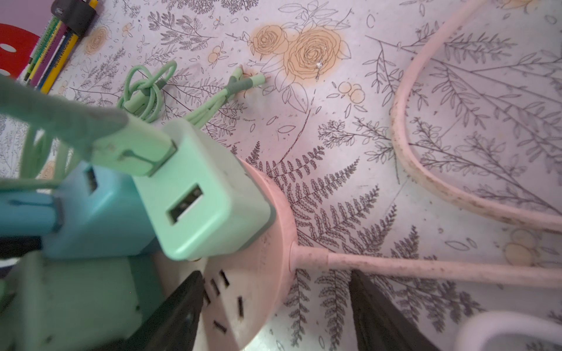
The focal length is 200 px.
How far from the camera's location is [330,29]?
145 millimetres

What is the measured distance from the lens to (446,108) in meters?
0.110

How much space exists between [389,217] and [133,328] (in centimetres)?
13.0

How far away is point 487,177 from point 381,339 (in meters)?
0.090

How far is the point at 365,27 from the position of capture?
0.451 ft

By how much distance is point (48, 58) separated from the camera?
9.75 inches

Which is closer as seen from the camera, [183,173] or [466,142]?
[183,173]

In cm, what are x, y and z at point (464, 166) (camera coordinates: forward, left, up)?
(10.2, -9.6, 0.1)

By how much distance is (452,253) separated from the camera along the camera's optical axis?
0.312ft

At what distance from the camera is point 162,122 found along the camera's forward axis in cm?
17.7

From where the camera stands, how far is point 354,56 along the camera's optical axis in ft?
0.442

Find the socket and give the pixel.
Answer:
[262, 243]

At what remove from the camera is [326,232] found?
0.115 metres

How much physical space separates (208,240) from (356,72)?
5.10 inches

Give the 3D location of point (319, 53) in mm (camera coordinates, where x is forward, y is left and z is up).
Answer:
(144, -30, 79)

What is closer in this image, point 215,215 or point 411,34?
point 215,215

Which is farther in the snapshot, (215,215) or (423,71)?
(423,71)

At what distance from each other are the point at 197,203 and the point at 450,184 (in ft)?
0.397
